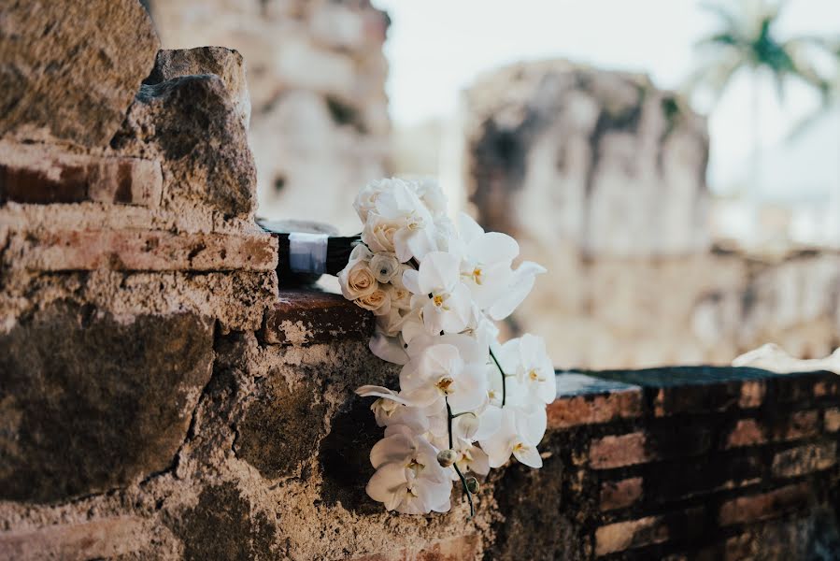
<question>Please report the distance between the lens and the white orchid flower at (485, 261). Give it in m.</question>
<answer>1.045</answer>
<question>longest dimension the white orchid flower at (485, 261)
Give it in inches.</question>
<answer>3.9</answer>
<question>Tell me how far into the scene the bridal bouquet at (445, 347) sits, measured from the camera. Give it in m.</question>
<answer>0.990</answer>
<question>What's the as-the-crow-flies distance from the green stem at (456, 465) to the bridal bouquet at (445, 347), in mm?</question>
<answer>142</answer>
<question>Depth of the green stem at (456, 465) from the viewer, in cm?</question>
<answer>104.1</answer>
